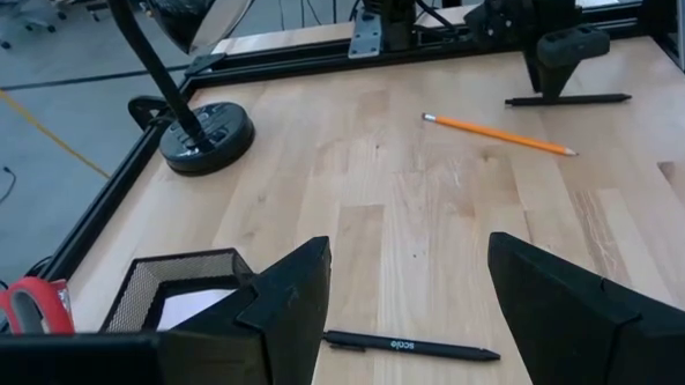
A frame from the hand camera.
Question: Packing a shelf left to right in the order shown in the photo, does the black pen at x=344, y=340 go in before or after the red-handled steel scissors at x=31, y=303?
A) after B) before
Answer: A

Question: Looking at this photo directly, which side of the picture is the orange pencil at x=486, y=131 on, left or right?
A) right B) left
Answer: A

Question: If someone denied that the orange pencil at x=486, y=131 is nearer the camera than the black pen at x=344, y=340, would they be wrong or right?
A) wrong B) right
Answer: B

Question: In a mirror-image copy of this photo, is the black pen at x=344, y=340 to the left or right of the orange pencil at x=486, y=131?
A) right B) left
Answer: A

